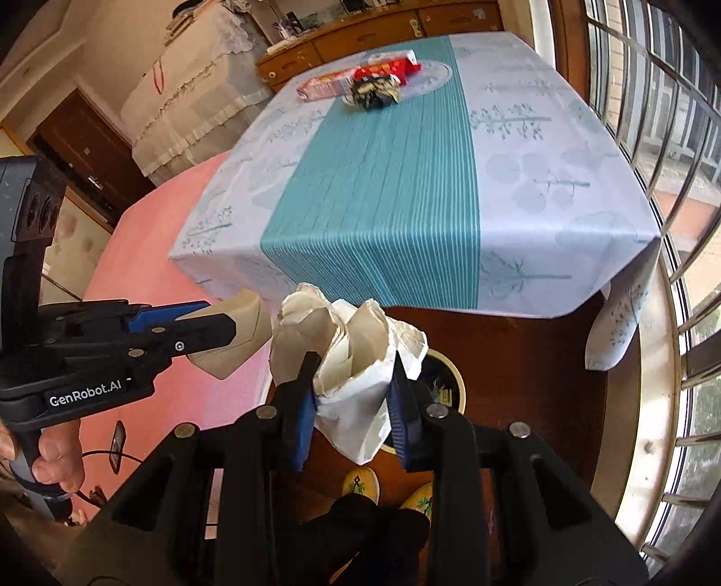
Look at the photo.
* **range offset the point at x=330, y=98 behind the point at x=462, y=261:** 217 millimetres
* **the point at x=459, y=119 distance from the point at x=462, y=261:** 201 millimetres
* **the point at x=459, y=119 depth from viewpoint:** 291 millimetres
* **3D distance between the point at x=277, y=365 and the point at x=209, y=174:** 1014 millimetres
